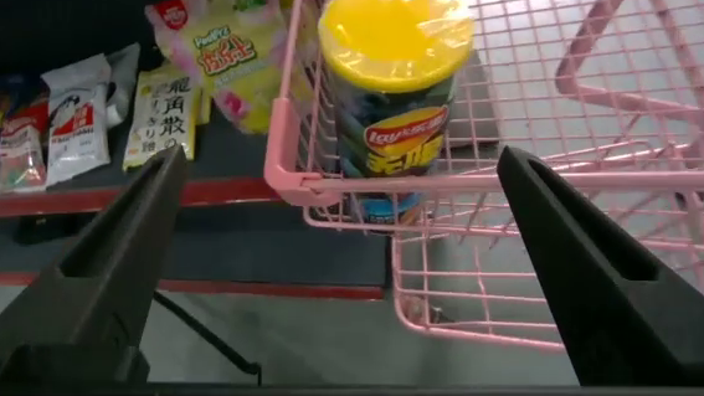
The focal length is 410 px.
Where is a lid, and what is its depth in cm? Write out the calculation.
Position in the image: (397, 22)
Opposite edges: (319, 34), (472, 34)
Apparent span = 472 - 319 = 153 px
Physical span ≈ 6.8 cm
Depth = focal length * physical span / apparent span = 410 * 6.8 / 153 = 18.2 cm
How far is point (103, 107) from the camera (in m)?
0.683
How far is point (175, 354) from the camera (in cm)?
101.5
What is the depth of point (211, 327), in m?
1.006
